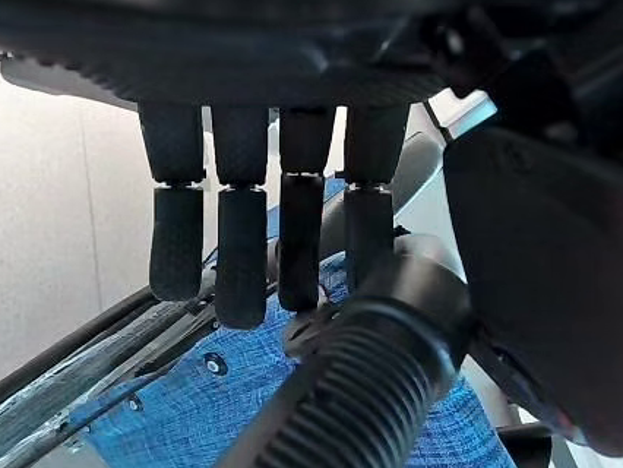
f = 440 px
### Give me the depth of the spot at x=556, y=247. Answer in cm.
It's roughly 6.6 cm from the lens.

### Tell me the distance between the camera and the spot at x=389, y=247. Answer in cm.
13.2 cm from the camera.

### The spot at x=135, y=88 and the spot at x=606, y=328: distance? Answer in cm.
8.1 cm

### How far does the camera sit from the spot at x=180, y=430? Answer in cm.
Estimated at 32.3 cm.

